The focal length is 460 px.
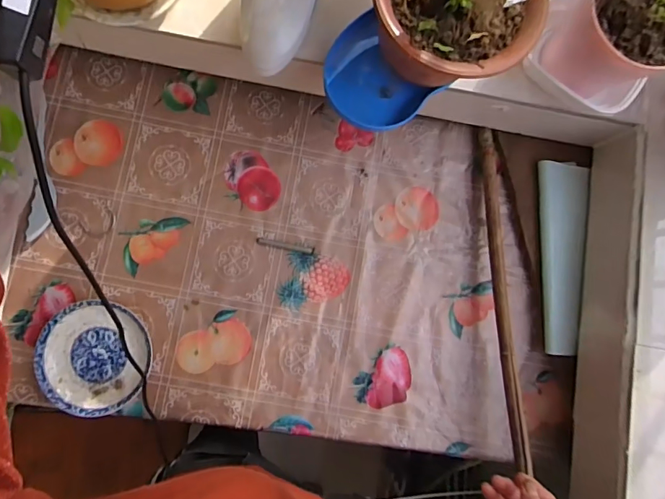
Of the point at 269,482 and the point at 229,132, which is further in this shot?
the point at 229,132

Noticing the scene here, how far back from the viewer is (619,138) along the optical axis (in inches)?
27.58

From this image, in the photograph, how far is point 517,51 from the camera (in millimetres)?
511

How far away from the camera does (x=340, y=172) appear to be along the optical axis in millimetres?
713

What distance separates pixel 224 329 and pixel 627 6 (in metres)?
0.635

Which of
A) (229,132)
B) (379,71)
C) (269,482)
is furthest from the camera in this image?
(229,132)

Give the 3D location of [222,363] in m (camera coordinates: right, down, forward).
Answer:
(-0.160, 0.165, 0.647)

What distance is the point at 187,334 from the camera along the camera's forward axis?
0.642 meters

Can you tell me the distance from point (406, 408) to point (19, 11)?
645 millimetres

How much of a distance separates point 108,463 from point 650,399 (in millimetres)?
889

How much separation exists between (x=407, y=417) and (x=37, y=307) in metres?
0.557

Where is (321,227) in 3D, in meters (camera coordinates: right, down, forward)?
(-0.018, -0.033, 0.699)

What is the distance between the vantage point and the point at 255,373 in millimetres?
652

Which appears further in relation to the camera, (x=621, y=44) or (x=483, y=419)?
(x=483, y=419)

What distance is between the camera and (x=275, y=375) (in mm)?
657

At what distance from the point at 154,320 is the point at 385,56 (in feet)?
1.567

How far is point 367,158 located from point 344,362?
315 millimetres

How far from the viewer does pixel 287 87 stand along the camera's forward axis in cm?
71.3

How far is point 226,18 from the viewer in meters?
0.571

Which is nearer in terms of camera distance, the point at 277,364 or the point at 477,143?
the point at 277,364

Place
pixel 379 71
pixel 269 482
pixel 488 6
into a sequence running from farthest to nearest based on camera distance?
1. pixel 379 71
2. pixel 488 6
3. pixel 269 482

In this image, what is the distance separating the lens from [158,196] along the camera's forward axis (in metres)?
0.661

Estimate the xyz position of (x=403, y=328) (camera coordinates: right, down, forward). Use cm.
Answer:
(10.3, 11.8, 69.9)
